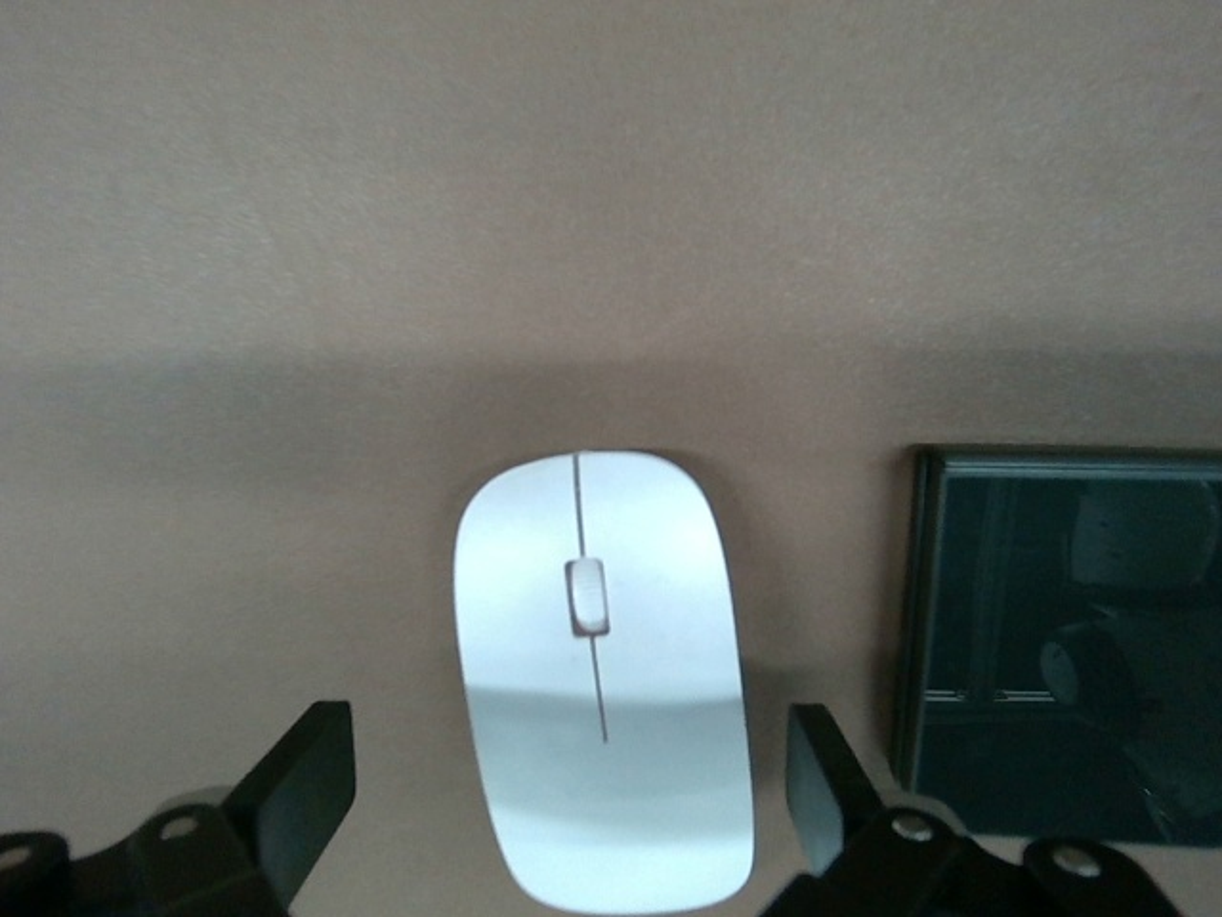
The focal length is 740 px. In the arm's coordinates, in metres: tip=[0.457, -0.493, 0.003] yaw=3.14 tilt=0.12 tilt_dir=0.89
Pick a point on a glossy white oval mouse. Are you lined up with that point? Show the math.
Glossy white oval mouse: at (602, 671)
Spot straight below the gripper: (570, 746)
Error right in the picture ≈ 0.009 m
Error up in the picture ≈ 0.025 m
Picture right, in the arm's axes = (cos(yaw), sin(yaw)) = (cos(3.14), sin(3.14)) = (-1.000, 0.002)
Picture up, in the arm's axes = (-sin(yaw), cos(yaw)) = (-0.002, -1.000)
Move = error right × picture right + error up × picture up = 0.009 × (-1.000, 0.002) + 0.025 × (-0.002, -1.000) = (-0.009, -0.025) m
Goal = tip + move = (0.457, -0.493) + (-0.009, -0.025) = (0.448, -0.518) m
Length of the move = √((-0.009)² + (-0.025)²) = 0.027 m
Lined up (within 0.02 m)? 0.027 ≥ 0.02, so no
